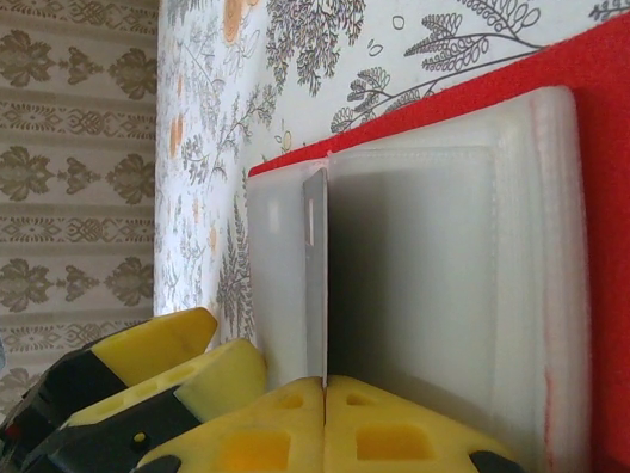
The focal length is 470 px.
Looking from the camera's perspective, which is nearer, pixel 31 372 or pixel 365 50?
pixel 365 50

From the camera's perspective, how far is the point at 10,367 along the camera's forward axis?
591 millimetres

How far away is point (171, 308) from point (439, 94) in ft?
1.33

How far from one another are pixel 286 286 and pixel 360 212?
0.04m

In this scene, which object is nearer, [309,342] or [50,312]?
[309,342]

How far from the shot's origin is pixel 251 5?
0.695ft

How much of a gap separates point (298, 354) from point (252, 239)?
5.3 centimetres

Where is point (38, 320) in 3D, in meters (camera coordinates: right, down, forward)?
(-0.355, 0.108, 0.600)

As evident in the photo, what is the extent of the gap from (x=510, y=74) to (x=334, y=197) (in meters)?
0.06

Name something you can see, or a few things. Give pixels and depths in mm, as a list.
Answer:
- thin sheet (315, 260): 118 mm

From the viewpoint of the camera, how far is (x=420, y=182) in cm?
8.6

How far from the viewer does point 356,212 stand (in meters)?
0.11

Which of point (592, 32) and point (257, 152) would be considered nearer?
point (592, 32)

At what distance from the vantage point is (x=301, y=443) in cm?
6.8

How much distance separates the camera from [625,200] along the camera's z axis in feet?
0.18

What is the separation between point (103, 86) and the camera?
1.995 feet

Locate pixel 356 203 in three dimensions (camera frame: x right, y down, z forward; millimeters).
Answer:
(10, -8, 109)

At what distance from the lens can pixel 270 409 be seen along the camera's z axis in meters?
0.08
